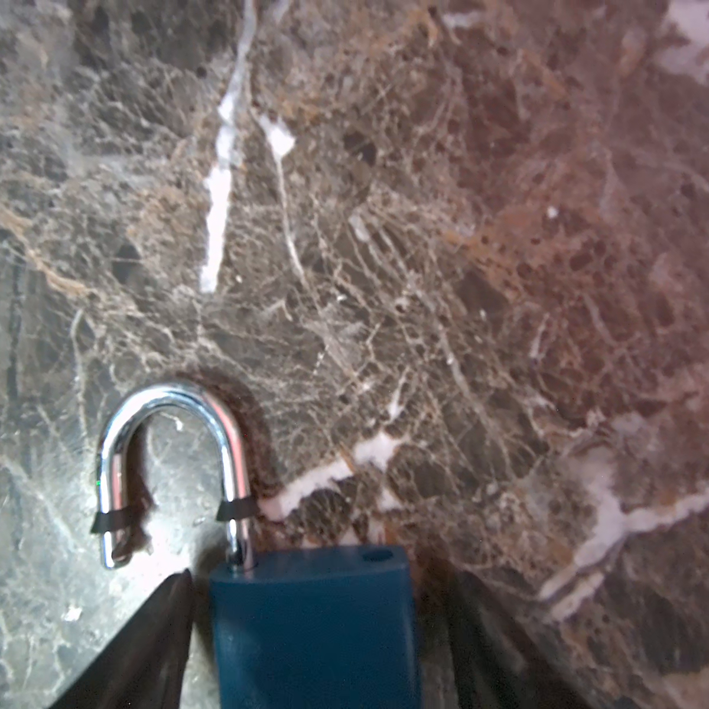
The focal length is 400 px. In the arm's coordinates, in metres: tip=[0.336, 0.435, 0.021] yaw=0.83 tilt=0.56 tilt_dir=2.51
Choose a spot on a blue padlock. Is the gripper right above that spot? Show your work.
Blue padlock: at (311, 611)
Where the gripper would land: (312, 593)
Gap right in the picture ≈ 0.000 m
Gap up in the picture ≈ 0.001 m
Picture right, in the arm's axes = (cos(yaw), sin(yaw)) = (cos(0.83), sin(0.83)) = (0.675, 0.738)
Picture up, in the arm's axes = (-sin(yaw), cos(yaw)) = (-0.738, 0.675)
Move = gap right × picture right + gap up × picture up = 0.000 × (0.675, 0.738) + 0.001 × (-0.738, 0.675) = (-0.001, 0.001) m
Target = tip + move = (0.336, 0.435) + (-0.001, 0.001) = (0.335, 0.436) m
Distance to move = √((-0.001)² + 0.001²) = 0.001 m
Lined up (within 0.02 m)? 0.001 < 0.02, so yes
